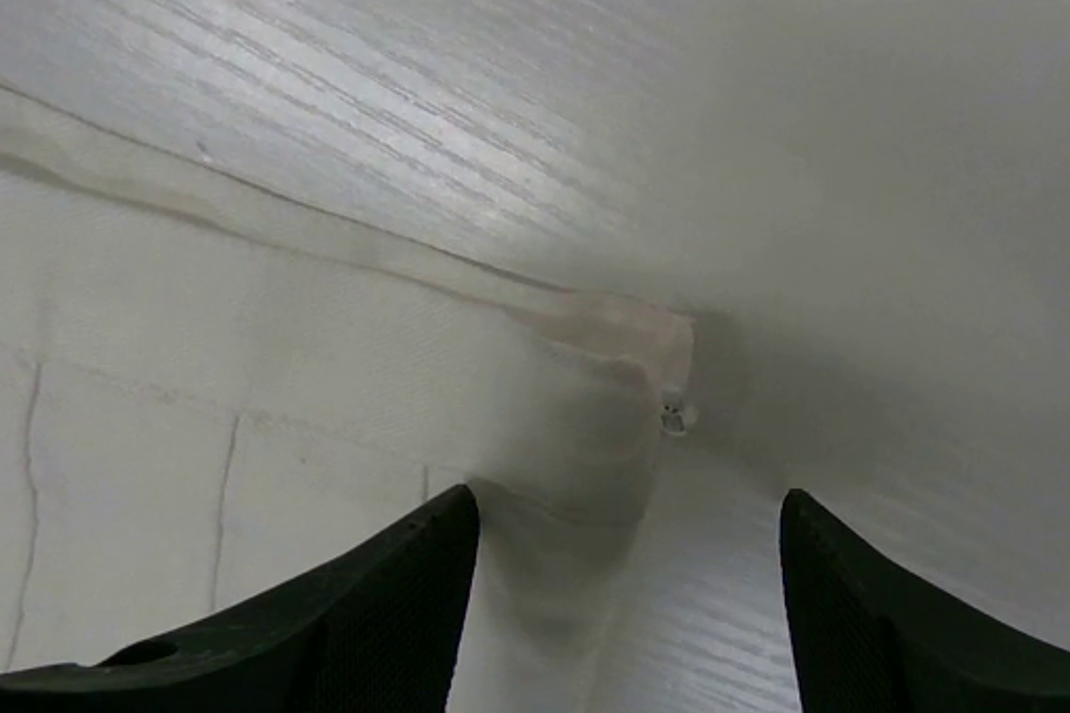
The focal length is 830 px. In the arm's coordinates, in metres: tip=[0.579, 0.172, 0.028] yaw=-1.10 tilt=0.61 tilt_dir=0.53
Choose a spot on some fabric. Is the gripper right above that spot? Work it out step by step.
Fabric: pixel (227, 374)
Going straight down, the gripper lands at: (627, 499)
Gap right in the image ≈ -0.073 m
Gap up in the image ≈ 0.022 m
Image right, in the arm's axes = (cos(yaw), sin(yaw)) = (cos(-1.10), sin(-1.10)) = (0.454, -0.891)
Image up, in the arm's axes = (-sin(yaw), cos(yaw)) = (0.891, 0.454)
Move = gap right × image right + gap up × image up = -0.073 × (0.454, -0.891) + 0.022 × (0.891, 0.454) = (-0.014, 0.075) m
Goal = tip + move = (0.579, 0.172) + (-0.014, 0.075) = (0.565, 0.247) m
Length of the move = √((-0.014)² + 0.075²) = 0.076 m
Lined up (within 0.02 m)? 0.076 ≥ 0.02, so no
